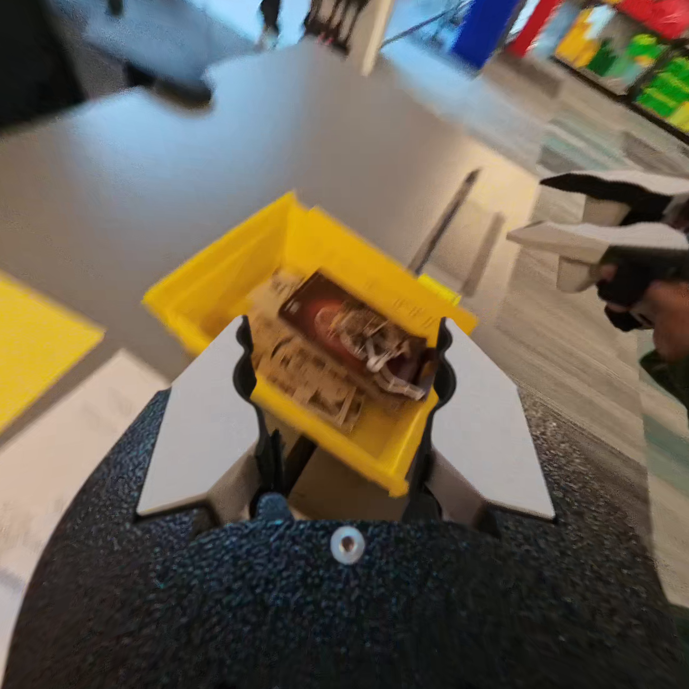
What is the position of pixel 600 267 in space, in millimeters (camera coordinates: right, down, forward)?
(192, -57, 217)

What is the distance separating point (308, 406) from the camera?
0.337 metres

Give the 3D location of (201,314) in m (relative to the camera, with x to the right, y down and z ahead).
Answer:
(-0.161, -0.034, 0.324)

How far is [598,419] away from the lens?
4.514 ft

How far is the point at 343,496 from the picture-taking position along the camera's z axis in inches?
12.43

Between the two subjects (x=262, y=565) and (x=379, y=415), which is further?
(x=379, y=415)

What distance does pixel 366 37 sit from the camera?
1768mm

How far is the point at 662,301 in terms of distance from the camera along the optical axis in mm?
220

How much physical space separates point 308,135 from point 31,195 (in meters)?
0.456

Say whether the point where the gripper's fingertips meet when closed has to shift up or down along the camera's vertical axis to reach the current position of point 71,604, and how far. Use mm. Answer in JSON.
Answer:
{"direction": "down", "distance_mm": 56}

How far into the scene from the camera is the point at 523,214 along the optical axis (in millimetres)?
684

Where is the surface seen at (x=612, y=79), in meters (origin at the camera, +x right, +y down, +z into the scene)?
(3.780, -3.744, 4.079)

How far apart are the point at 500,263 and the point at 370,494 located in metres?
0.505

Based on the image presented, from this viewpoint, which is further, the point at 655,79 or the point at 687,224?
the point at 655,79

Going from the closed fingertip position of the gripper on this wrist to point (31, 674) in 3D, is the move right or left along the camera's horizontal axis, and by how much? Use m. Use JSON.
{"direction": "left", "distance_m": 0.043}

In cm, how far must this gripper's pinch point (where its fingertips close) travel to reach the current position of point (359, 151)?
60.4

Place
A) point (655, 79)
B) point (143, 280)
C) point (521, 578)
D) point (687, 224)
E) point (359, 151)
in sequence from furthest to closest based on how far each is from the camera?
point (655, 79) → point (359, 151) → point (143, 280) → point (687, 224) → point (521, 578)

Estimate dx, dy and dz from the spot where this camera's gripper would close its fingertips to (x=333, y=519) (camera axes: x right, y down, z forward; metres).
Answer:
(-0.012, 0.199, 0.152)

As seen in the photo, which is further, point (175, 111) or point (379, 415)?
point (175, 111)

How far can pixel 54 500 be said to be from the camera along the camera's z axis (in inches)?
9.89

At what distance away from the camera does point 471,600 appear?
44 millimetres

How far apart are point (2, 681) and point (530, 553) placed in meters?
0.082

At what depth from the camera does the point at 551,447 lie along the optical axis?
0.234 feet

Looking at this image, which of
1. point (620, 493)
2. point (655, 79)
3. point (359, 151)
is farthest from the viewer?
point (655, 79)

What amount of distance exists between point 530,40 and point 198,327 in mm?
5801

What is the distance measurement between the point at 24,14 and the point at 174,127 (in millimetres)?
329

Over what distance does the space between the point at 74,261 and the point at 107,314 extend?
0.282 ft
